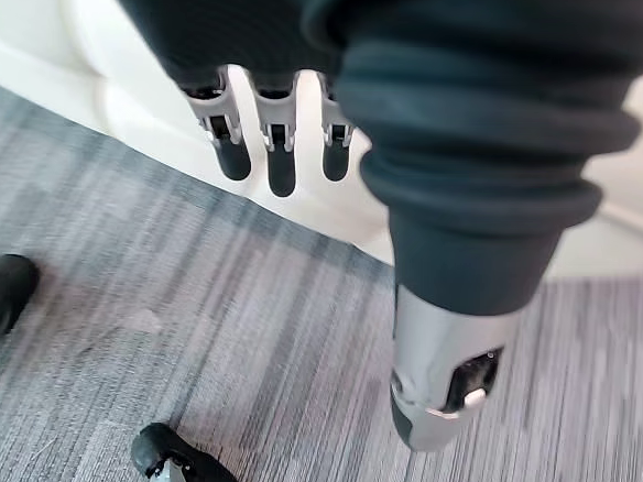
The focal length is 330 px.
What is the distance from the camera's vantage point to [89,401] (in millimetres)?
523

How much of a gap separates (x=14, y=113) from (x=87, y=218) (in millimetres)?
205

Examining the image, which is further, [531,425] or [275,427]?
[531,425]

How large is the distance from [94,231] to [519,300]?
2.132 ft

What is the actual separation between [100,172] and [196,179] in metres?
0.15

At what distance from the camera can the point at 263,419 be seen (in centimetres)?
57.0

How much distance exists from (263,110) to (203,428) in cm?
56.8

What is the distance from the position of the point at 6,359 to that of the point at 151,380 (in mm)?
202

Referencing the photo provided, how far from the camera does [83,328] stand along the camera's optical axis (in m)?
0.54

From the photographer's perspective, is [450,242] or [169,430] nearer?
[450,242]

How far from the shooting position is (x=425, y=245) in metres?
0.07

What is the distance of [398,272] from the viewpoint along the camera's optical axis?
7.5 centimetres

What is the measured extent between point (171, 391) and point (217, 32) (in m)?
0.60

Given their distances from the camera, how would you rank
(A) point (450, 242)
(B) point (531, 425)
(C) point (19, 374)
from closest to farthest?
(A) point (450, 242), (C) point (19, 374), (B) point (531, 425)

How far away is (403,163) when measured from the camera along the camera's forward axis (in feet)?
0.20

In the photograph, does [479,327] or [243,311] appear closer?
[479,327]

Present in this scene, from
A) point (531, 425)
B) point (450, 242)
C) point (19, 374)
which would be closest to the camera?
point (450, 242)

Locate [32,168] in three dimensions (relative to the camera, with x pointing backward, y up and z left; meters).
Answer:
(-0.563, 0.115, 0.463)

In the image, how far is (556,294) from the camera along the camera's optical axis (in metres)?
0.86

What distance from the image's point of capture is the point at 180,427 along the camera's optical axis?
1.786ft

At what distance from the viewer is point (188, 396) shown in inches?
21.74

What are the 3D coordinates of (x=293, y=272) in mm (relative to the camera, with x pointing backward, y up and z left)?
(-639, -60, 53)

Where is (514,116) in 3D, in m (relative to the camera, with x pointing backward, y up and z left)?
(-0.048, 0.018, -0.028)
